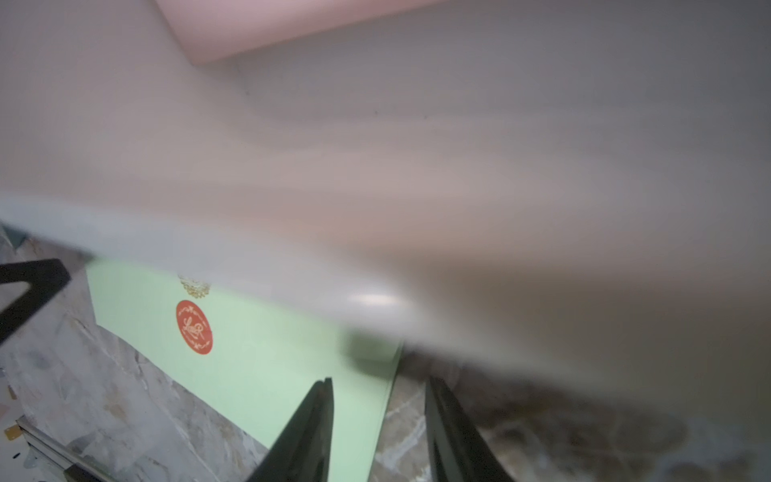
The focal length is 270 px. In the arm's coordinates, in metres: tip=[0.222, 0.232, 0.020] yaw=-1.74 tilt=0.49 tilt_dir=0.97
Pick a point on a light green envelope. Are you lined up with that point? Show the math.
Light green envelope: pixel (277, 348)
Where the gripper would land: (390, 379)
Gap right in the image ≈ -0.056 m
Gap up in the image ≈ -0.005 m (as if seen from straight overhead; perspective puts the point's pixel above the landing spot)
Image right, in the arm's axes = (cos(yaw), sin(yaw)) = (cos(-1.74), sin(-1.74)) = (-0.168, -0.986)
Image up, in the arm's axes = (-sin(yaw), cos(yaw)) = (0.986, -0.168)
Move = gap right * image right + gap up * image up = -0.056 * (-0.168, -0.986) + (-0.005) * (0.986, -0.168) = (0.004, 0.056) m
Target = tip + move = (0.222, 0.232) + (0.004, 0.056) = (0.226, 0.288) m
Length of the move = sqrt(0.004^2 + 0.056^2) = 0.056 m
Lined up (within 0.02 m)? 0.056 >= 0.02, so no
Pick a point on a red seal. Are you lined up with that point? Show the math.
Red seal: pixel (191, 318)
Where the gripper would land: (390, 379)
Gap right in the image ≈ -0.117 m
Gap up in the image ≈ -0.005 m (as if seen from straight overhead; perspective puts the point's pixel above the landing spot)
Image right, in the arm's axes = (cos(yaw), sin(yaw)) = (cos(-1.74), sin(-1.74)) = (-0.168, -0.986)
Image up, in the arm's axes = (-sin(yaw), cos(yaw)) = (0.986, -0.168)
Move = gap right * image right + gap up * image up = -0.117 * (-0.168, -0.986) + (-0.005) * (0.986, -0.168) = (0.015, 0.116) m
Target = tip + move = (0.222, 0.232) + (0.015, 0.116) = (0.237, 0.348) m
Length of the move = sqrt(0.015^2 + 0.116^2) = 0.117 m
Lined up (within 0.02 m)? 0.117 >= 0.02, so no
